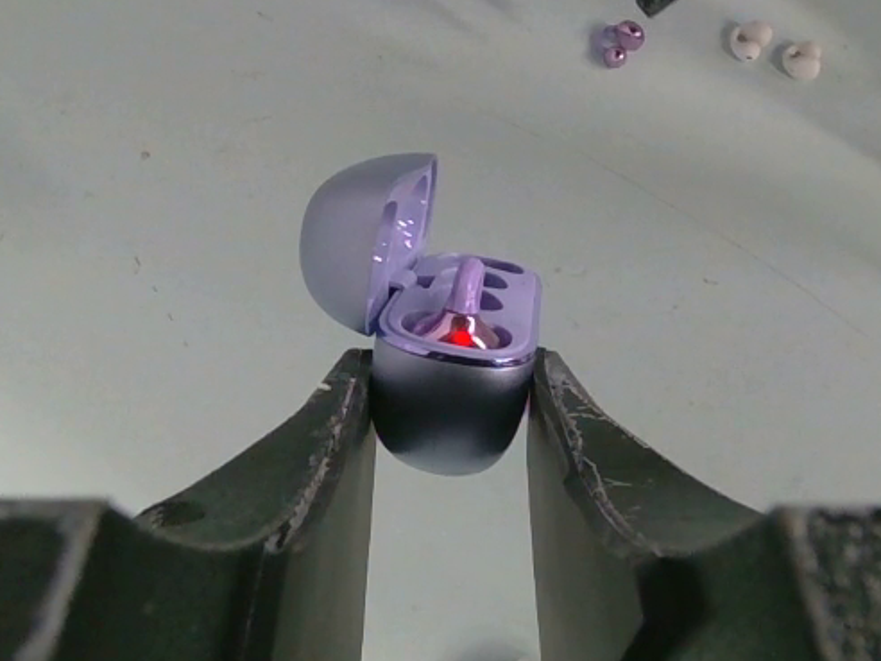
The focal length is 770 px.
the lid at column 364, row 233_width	0.020m.
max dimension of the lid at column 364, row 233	0.030m.
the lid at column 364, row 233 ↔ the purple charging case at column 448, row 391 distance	0.028m.
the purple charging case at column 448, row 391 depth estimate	0.121m.
